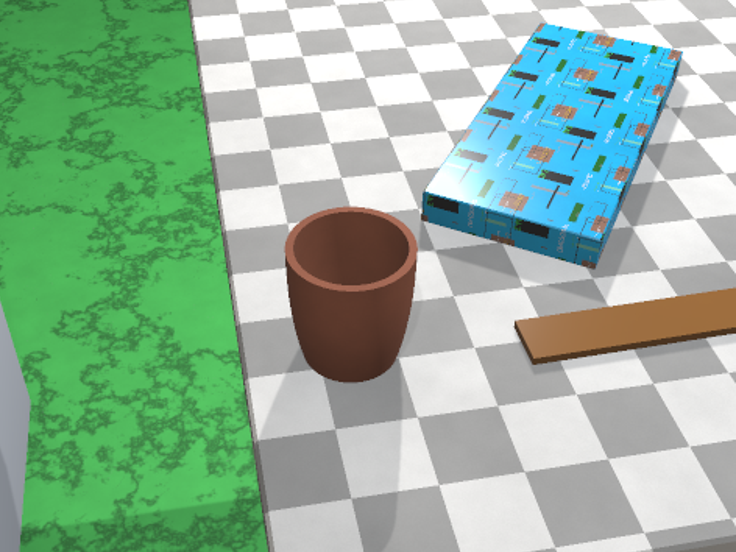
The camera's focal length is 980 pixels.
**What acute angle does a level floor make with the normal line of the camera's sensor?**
Roughly 41°.

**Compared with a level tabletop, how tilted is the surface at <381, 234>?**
Roughly 89°.

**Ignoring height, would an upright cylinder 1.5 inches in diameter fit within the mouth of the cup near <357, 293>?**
Yes.

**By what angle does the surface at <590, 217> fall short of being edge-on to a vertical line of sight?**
Roughly 90°.

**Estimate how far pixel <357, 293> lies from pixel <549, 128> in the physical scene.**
Roughly 10.1 inches.

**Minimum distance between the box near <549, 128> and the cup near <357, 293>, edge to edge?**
Roughly 3.5 inches.

